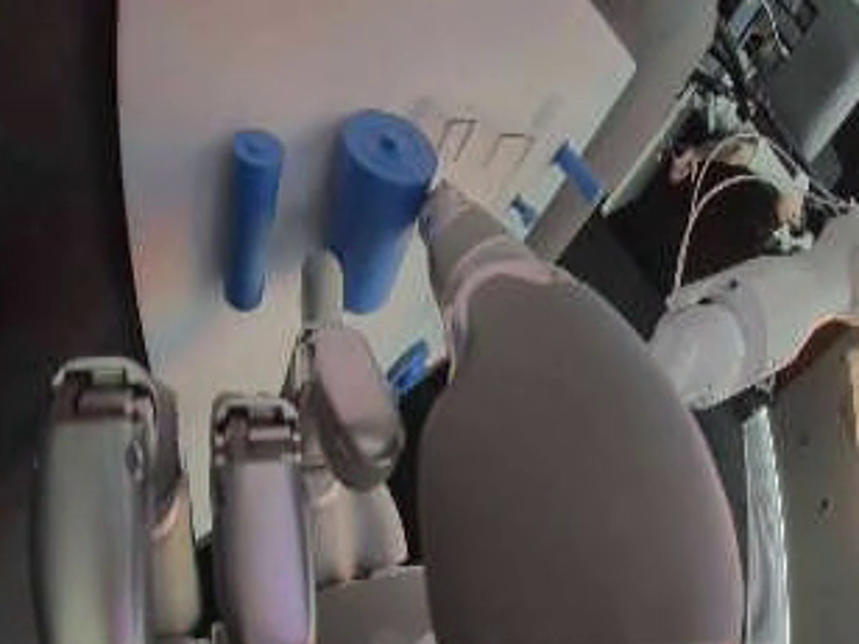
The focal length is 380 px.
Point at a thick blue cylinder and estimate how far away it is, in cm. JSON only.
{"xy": [257, 160], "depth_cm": 8.7}
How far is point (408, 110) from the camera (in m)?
0.13
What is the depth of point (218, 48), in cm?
7.2
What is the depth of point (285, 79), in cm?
9.1
